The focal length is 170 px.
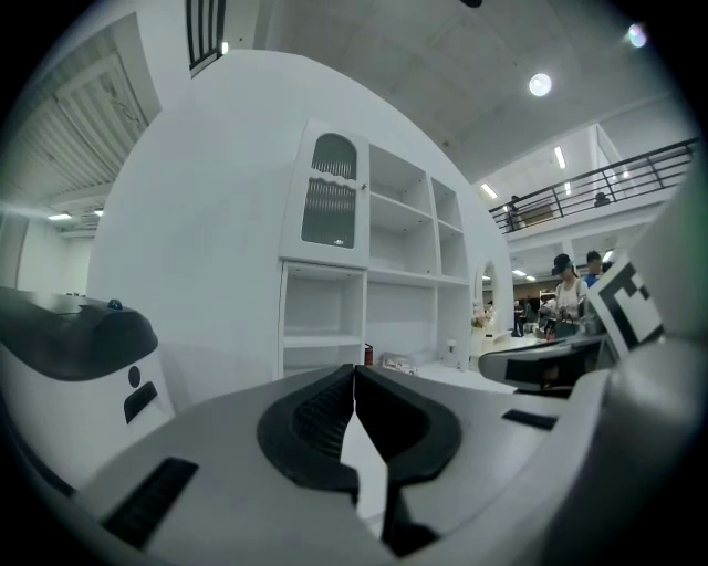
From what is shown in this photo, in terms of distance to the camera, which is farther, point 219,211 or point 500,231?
point 500,231

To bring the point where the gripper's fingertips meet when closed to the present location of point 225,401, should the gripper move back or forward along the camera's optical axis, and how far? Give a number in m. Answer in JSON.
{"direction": "back", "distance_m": 0.055}

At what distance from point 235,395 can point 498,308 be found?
7.410 feet

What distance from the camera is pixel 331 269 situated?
547mm

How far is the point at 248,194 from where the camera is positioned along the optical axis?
0.685 metres

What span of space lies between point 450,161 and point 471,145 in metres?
4.112

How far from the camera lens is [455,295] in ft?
3.199

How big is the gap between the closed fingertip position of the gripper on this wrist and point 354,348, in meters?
0.528

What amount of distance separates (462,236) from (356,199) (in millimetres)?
753

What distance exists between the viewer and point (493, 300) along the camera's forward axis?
1568 millimetres

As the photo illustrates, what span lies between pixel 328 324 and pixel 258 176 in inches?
32.93

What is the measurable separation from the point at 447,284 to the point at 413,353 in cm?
47.0

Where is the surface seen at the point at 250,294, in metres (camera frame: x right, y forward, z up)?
(-0.450, 0.661, -0.053)

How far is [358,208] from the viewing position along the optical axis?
598mm

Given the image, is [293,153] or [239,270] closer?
[239,270]

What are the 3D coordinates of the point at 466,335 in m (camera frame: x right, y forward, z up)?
(0.676, 0.870, -0.319)

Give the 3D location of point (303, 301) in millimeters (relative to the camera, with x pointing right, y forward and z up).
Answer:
(-225, 731, -84)

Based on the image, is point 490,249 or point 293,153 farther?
point 490,249

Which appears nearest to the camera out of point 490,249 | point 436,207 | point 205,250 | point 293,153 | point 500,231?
point 205,250

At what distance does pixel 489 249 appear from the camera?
5.467ft

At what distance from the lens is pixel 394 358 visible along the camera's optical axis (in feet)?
2.681

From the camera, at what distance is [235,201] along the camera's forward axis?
65.7 cm

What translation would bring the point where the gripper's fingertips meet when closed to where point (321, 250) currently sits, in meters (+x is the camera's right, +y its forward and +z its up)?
(-0.111, 0.411, 0.156)

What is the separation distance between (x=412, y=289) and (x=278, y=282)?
80.0cm

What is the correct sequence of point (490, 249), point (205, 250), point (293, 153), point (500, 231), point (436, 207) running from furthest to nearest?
point (500, 231), point (490, 249), point (436, 207), point (293, 153), point (205, 250)

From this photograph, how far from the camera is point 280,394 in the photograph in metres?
0.068

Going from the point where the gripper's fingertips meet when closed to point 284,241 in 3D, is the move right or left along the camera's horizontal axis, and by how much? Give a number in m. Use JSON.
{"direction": "left", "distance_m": 0.216}
